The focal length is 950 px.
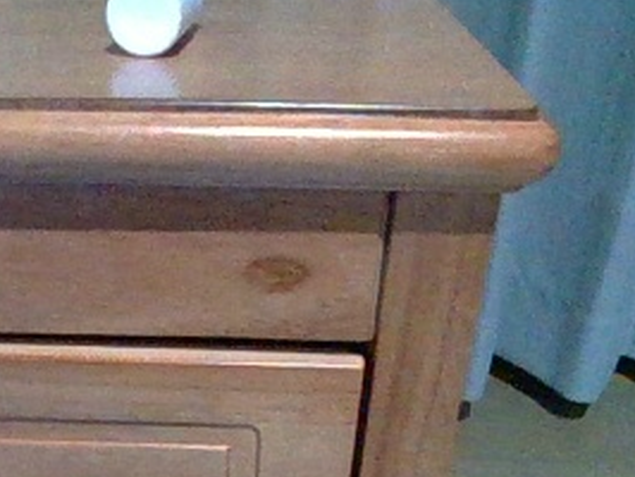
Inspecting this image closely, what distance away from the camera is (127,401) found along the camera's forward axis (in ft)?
1.20

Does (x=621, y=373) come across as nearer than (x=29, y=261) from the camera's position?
No

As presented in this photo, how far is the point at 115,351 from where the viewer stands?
360mm

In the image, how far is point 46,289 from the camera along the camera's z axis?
0.35 metres

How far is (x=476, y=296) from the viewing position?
1.185ft

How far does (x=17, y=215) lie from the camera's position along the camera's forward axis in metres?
0.33

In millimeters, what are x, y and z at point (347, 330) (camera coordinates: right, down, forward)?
(11, 35, 364)

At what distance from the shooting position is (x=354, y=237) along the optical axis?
0.35 m

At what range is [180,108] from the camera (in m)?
0.32

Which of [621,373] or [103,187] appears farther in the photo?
[621,373]

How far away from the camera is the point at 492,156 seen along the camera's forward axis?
1.067 ft

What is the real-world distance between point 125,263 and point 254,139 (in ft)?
0.23

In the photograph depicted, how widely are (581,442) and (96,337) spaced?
2.517 feet

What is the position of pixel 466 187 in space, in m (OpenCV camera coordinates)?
(0.049, -0.016, 0.332)

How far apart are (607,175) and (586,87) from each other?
0.09m

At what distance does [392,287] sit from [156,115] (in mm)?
107

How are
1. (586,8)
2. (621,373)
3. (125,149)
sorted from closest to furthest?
(125,149) → (586,8) → (621,373)

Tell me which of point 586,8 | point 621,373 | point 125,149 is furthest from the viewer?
point 621,373

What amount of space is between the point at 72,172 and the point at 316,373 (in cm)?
12.3

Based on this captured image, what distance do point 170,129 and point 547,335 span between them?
805 mm

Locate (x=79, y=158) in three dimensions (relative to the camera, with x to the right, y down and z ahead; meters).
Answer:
(-0.078, -0.026, 0.311)

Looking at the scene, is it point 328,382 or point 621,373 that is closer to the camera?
point 328,382

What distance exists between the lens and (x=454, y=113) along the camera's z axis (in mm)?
329
